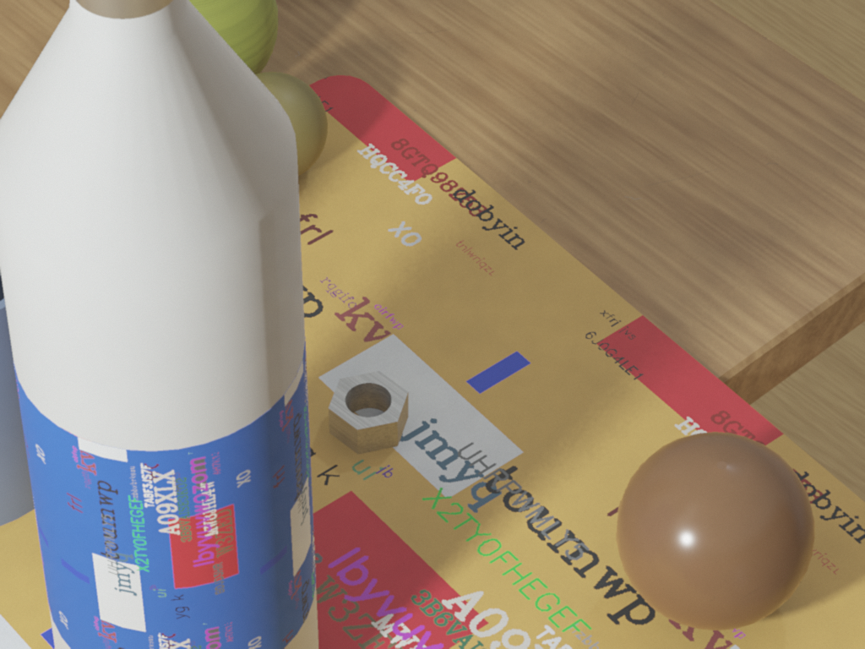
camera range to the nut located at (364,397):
111 centimeters
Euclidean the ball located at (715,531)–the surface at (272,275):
20 centimeters
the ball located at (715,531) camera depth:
100 centimeters
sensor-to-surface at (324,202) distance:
119 centimeters
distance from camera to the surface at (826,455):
235 centimeters
